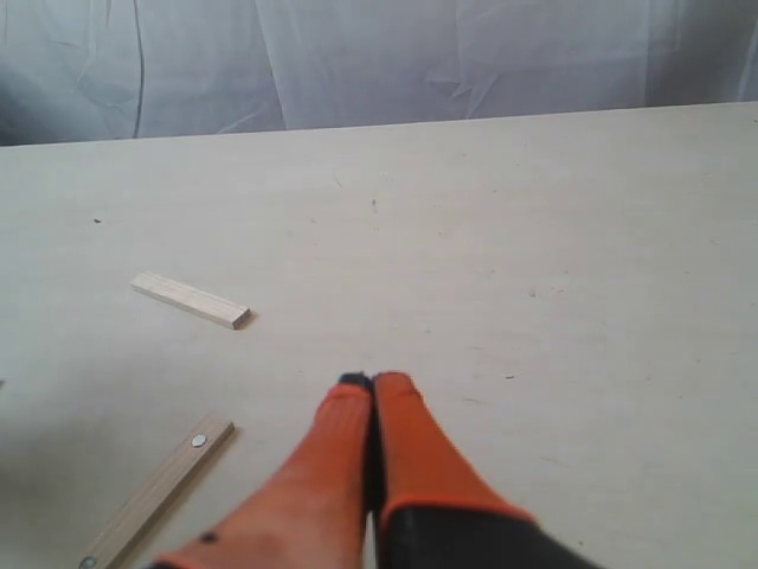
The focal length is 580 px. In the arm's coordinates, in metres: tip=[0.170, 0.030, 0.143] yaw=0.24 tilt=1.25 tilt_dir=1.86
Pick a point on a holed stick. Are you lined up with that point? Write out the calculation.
Holed stick: pixel (155, 491)
Going straight down, the gripper lands: below the image
Error right in the image ≈ -0.140 m
Error up in the image ≈ 0.091 m
Image right, in the arm's axes = (cos(yaw), sin(yaw)) = (cos(0.24), sin(0.24)) = (0.971, 0.238)
Image up, in the arm's axes = (-sin(yaw), cos(yaw)) = (-0.238, 0.971)
Move = error right × image right + error up × image up = -0.140 × (0.971, 0.238) + 0.091 × (-0.238, 0.971) = (-0.158, 0.055) m
Goal = tip + move = (0.170, 0.030) + (-0.158, 0.055) = (0.012, 0.085) m
Length of the move = √((-0.158)² + 0.055²) = 0.167 m
Lined up (within 0.02 m)? 0.167 ≥ 0.02, so no
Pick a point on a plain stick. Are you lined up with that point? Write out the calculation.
Plain stick: pixel (191, 300)
Going straight down, the gripper lands: below the image
Error right in the image ≈ -0.159 m
Error up in the image ≈ 0.241 m
Image right, in the arm's axes = (cos(yaw), sin(yaw)) = (cos(0.24), sin(0.24)) = (0.971, 0.238)
Image up, in the arm's axes = (-sin(yaw), cos(yaw)) = (-0.238, 0.971)
Move = error right × image right + error up × image up = -0.159 × (0.971, 0.238) + 0.241 × (-0.238, 0.971) = (-0.212, 0.196) m
Goal = tip + move = (0.170, 0.030) + (-0.212, 0.196) = (-0.042, 0.226) m
Length of the move = √((-0.212)² + 0.196²) = 0.289 m
Lined up (within 0.02 m)? 0.289 ≥ 0.02, so no
